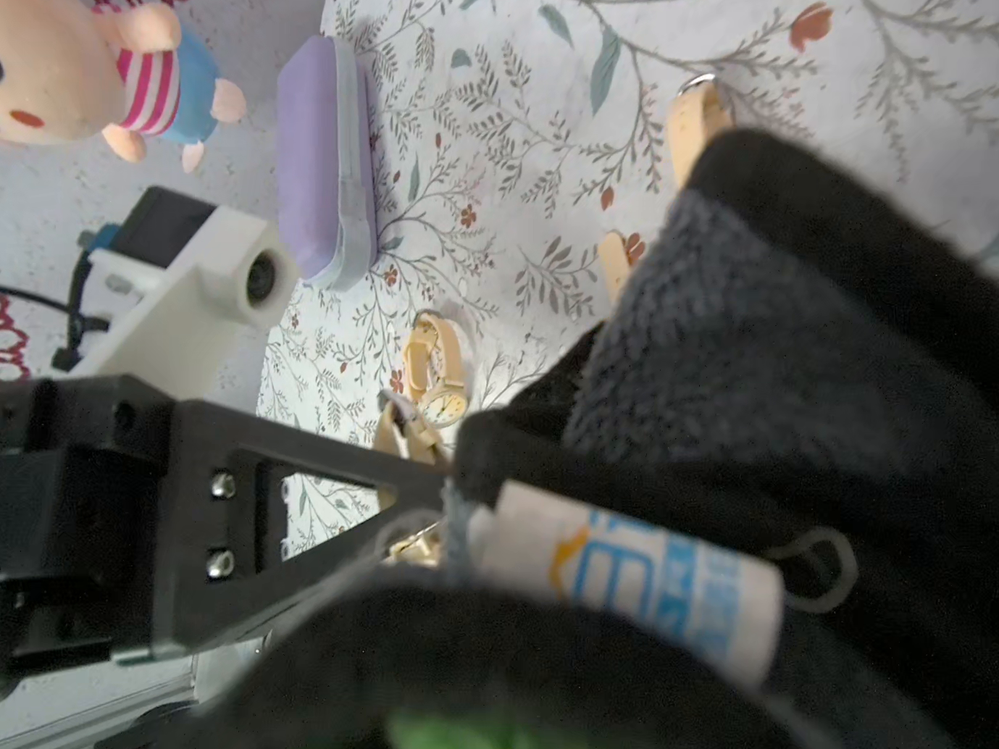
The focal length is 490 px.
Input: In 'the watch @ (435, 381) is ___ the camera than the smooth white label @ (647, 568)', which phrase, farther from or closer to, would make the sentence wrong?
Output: closer to
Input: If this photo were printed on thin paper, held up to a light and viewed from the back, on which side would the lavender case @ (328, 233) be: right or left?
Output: right
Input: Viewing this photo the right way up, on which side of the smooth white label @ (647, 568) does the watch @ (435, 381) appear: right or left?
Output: left
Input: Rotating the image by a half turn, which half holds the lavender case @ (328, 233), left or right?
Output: right
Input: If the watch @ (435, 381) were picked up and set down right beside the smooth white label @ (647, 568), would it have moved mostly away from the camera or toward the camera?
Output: toward the camera
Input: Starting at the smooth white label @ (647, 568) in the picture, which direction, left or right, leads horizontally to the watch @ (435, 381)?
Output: left
